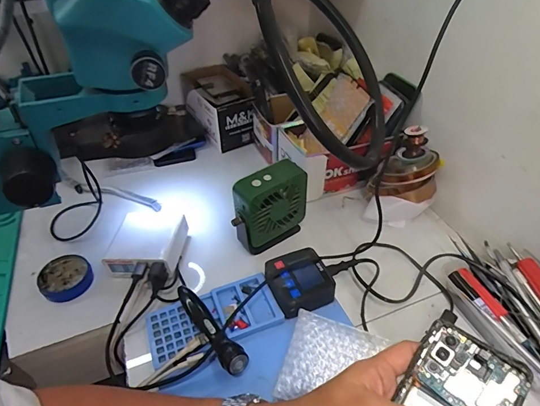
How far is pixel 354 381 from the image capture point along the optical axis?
0.871 ft

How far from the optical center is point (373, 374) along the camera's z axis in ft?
0.903

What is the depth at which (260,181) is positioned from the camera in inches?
17.71

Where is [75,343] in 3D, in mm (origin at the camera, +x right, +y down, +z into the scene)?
(-229, 166, 427)

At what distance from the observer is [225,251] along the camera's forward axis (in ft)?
2.605

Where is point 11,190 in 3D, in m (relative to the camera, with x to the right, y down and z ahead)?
(-0.267, -0.013, 0.374)

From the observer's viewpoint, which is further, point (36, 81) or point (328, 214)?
point (328, 214)

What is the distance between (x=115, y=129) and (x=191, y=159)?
250 millimetres

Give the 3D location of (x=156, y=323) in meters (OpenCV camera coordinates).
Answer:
(-0.132, 0.140, 0.421)

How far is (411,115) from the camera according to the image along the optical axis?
0.570 meters

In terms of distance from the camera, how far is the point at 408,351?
0.989ft

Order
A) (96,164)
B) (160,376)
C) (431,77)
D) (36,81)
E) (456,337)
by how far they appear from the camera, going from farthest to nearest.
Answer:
(96,164) > (431,77) > (36,81) > (160,376) > (456,337)

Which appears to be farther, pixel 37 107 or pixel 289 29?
pixel 289 29

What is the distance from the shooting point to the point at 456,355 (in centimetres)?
28.6

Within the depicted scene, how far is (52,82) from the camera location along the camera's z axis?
415 millimetres

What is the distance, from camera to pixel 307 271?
17.49 inches

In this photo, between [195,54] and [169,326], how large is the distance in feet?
1.798

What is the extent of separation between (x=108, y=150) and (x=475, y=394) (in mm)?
430

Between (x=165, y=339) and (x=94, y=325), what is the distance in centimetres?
9.3

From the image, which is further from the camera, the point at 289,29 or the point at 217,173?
the point at 217,173

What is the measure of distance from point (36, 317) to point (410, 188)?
52.1cm

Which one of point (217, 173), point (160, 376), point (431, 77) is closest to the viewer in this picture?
point (160, 376)

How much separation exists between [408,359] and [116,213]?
0.455 metres
